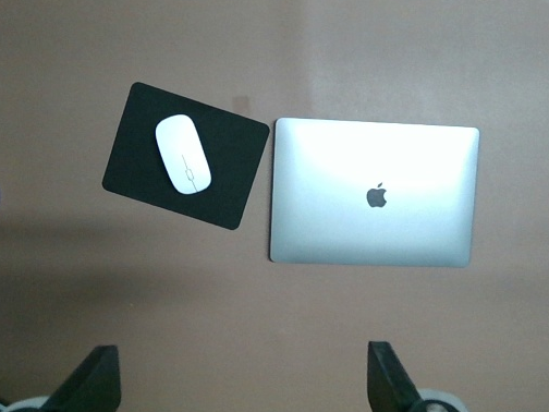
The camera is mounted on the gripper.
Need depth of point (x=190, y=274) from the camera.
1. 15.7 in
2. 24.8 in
2
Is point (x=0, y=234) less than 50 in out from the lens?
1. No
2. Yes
2
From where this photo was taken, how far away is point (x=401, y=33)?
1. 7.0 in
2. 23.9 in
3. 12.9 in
2
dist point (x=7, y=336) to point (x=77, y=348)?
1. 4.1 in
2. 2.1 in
1
